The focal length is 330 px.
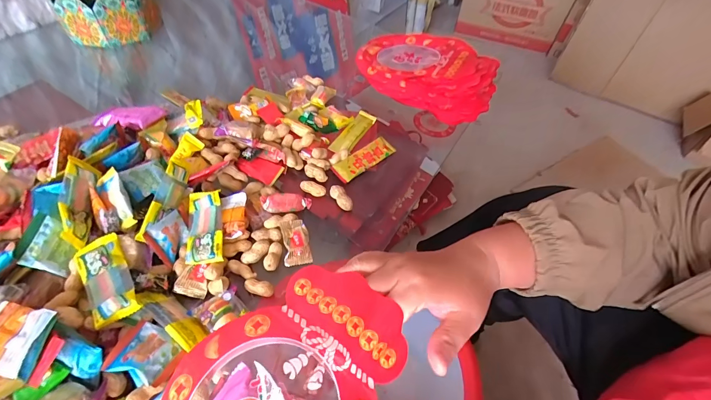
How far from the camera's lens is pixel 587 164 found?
1206 millimetres

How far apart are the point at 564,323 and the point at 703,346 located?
14.3 centimetres

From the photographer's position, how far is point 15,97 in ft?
2.155

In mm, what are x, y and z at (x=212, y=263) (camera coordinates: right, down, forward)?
(-149, 66, 351)

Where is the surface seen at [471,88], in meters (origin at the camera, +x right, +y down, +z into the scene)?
(0.180, -0.172, 0.518)

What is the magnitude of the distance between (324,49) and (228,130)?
99.7 cm

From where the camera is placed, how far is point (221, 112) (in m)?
0.515

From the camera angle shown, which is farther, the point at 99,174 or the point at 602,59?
the point at 602,59

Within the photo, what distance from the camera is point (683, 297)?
27.9 centimetres

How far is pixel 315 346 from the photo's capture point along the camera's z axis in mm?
245

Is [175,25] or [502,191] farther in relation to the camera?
[502,191]

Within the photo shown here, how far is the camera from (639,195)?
331mm

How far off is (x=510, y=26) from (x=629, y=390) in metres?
1.416

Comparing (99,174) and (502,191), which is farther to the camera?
(502,191)

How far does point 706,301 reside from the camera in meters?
0.259

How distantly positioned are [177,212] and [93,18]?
18.01 inches

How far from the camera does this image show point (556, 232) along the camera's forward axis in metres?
0.320

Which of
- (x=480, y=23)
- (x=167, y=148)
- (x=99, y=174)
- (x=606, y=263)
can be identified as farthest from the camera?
(x=480, y=23)

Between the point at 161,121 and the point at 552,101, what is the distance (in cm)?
138.3

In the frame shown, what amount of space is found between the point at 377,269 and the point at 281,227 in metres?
0.156

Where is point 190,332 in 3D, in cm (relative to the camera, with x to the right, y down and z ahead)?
(-15.2, 12.2, 30.8)

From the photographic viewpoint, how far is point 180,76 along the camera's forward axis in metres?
0.955

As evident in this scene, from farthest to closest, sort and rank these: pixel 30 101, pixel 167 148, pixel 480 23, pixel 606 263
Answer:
1. pixel 480 23
2. pixel 30 101
3. pixel 167 148
4. pixel 606 263
